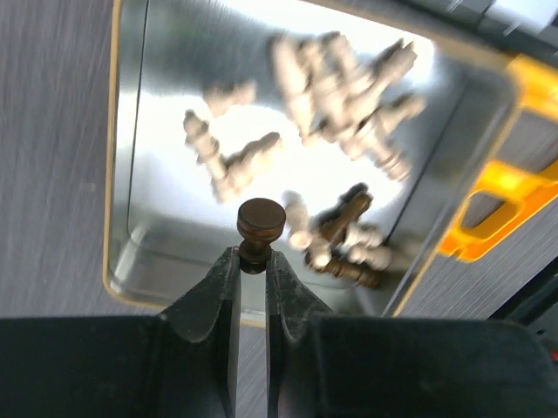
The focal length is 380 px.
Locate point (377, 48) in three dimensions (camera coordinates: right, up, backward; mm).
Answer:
(53, 87, -208)

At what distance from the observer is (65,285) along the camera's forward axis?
291mm

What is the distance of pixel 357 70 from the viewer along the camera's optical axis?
0.677 ft

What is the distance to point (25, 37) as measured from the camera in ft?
0.654

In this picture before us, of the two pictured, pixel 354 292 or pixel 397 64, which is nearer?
pixel 397 64

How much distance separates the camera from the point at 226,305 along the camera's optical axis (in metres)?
0.089

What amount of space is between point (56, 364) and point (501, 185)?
0.270 metres

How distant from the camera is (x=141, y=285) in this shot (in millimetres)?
238

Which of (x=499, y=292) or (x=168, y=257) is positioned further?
(x=499, y=292)

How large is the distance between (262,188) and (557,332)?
0.925 ft

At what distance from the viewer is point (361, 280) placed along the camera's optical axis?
27.2 cm

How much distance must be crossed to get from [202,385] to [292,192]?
0.203 m

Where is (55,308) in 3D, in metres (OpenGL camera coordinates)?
(-0.188, -0.084, -0.304)

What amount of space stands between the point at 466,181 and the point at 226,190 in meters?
0.134

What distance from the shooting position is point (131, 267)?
0.802ft

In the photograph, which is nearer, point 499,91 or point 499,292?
point 499,91

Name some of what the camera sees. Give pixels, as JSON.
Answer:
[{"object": "tin", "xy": [116, 174]}]

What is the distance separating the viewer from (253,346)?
33.7cm
